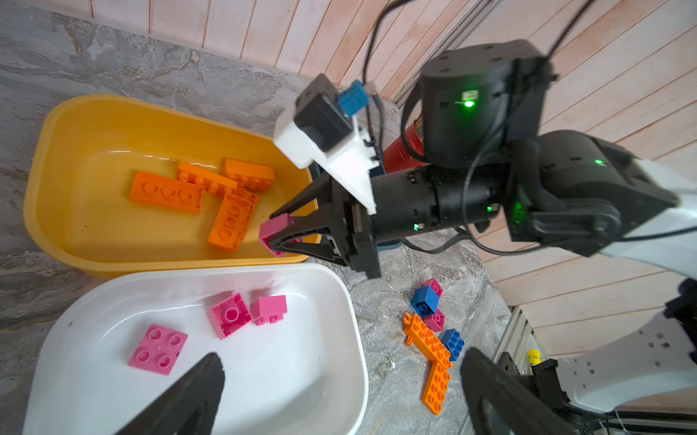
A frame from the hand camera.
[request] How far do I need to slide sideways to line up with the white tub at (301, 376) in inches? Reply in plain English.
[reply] About 1.7 inches to the left, I think.
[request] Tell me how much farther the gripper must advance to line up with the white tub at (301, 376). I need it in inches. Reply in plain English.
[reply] About 4.7 inches.
